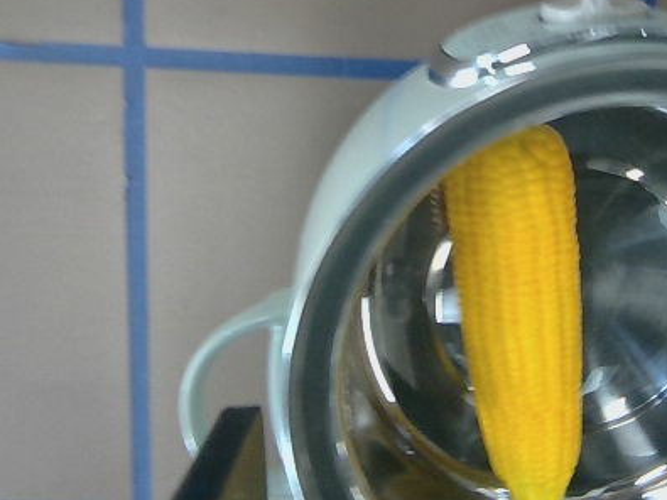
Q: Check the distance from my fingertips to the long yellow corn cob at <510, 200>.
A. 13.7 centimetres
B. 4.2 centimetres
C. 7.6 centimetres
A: A
